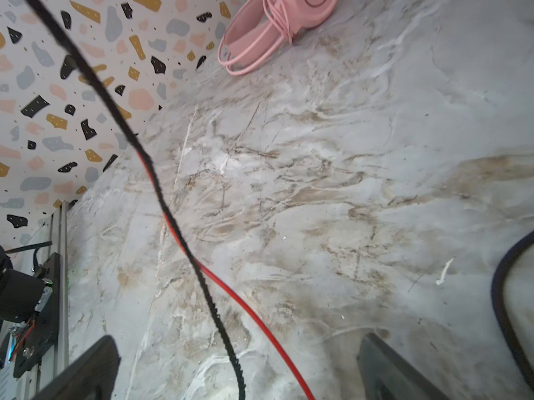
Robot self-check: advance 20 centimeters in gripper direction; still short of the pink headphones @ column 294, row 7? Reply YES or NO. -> YES.
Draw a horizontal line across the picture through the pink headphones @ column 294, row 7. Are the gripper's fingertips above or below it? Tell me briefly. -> In the picture, the gripper's fingertips are below the pink headphones @ column 294, row 7.
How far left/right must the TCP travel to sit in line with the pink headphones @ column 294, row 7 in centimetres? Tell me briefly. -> Should be 8.5 centimeters right.
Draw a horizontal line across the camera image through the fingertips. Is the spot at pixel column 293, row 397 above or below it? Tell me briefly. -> The spot at pixel column 293, row 397 appears below the fingertips in the camera image.
